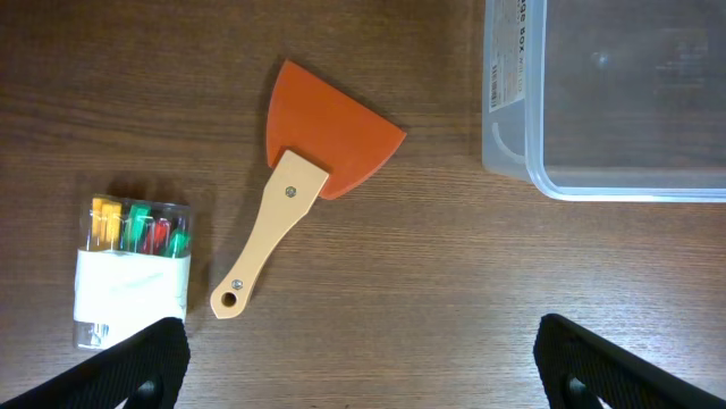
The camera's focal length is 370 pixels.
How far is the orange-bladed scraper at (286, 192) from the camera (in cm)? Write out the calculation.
Physical size ≈ 17.6 cm
Endpoints: (214, 311), (346, 96)
Size in pixels = sqrt((346 - 214)^2 + (311 - 96)^2) = 252 px
Distance from the camera = focal length * physical size / size in pixels = 370 * 17.6 / 252 = 25.8 cm
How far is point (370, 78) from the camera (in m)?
0.261
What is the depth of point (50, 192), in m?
0.261
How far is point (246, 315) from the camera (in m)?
0.276
